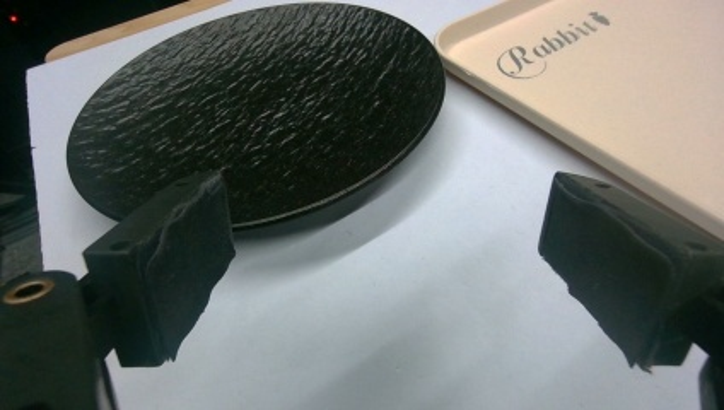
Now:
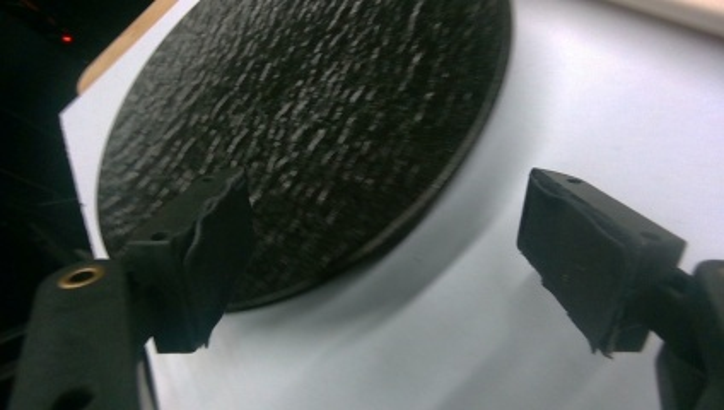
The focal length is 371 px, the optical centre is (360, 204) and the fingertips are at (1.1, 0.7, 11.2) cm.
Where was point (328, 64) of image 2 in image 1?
[309, 92]
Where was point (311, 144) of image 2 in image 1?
[283, 140]
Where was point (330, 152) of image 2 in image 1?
[297, 148]
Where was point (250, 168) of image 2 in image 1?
[226, 147]
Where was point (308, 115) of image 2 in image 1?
[284, 121]
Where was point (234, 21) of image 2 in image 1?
[237, 44]
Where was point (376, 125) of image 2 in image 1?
[338, 137]
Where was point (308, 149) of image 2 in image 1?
[279, 143]
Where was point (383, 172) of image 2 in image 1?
[338, 164]
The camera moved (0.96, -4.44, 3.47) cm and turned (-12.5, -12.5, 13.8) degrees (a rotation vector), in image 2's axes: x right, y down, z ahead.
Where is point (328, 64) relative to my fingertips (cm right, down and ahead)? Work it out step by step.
Same point in image 1: (309, 92)
Lens distortion: small
With the camera's turn undone = (309, 92) rotated by (12.5, 12.5, -13.8) degrees = (351, 6)
Disparity in y = 6 - 64 = -58 px
Pixels from centre = 6 - 204 = -198 px
Depth = (focal length · move down - pixels from centre · move ahead) / disparity = (371 · (-4.44) - (-198) · 3.47) / (-58) = (-1647.24 - (-687.06)) / (-58) = -960.18 / (-58) = 16.6 cm
Right of the camera = (x - centre x) · depth / focal length = (328 - 360) · 16.6 / 371 = -1.4 cm
Down from the camera = (y - centre y) · depth / focal length = (64 - 204) · 16.6 / 371 = -6.3 cm
From the fingertips = (right, down, depth) - fingertips = (-1.4, -6.3, 16.6) - (1.1, 0.7, 11.2) = (-2.5, -7.0, 5.4) cm
Would the fingertips close on that exact spot? no
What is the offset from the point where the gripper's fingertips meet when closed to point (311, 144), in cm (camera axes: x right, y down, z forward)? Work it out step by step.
Same point in image 1: (283, 140)
Lens distortion: small
With the camera's turn undone = (283, 140) rotated by (12.5, 12.5, -13.8) degrees = (339, 67)
Disparity in y = 67 - 144 = -77 px
Pixels from centre = 67 - 204 = -137 px
Depth = (focal length · move down - pixels from centre · move ahead) / disparity = (371 · (-4.44) - (-137) · 3.47) / (-77) = (-1647.24 - (-475.39)) / (-77) = -1171.85 / (-77) = 15.2 cm
Right of the camera = (x - centre x) · depth / focal length = (311 - 360) · 15.2 / 371 = -2.0 cm
Down from the camera = (y - centre y) · depth / focal length = (144 - 204) · 15.2 / 371 = -2.5 cm
From the fingertips = (right, down, depth) - fingertips = (-2.0, -2.5, 15.2) - (1.1, 0.7, 11.2) = (-3.1, -3.2, 4.0) cm
Would the fingertips close on that exact spot? no
